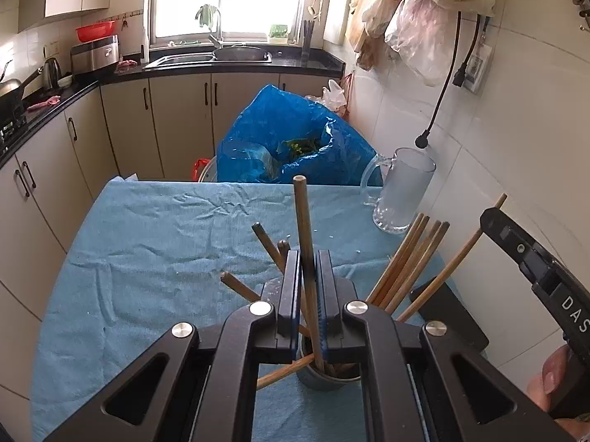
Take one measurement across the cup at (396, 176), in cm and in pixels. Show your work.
Real size ≈ 16.2 cm
Edges: (375, 224), (410, 147)
Size in the image = √((410 − 375)² + (224 − 147)²) = 85 px
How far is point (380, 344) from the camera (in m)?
0.061
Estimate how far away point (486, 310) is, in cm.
40.6
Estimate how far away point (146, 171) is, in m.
1.446
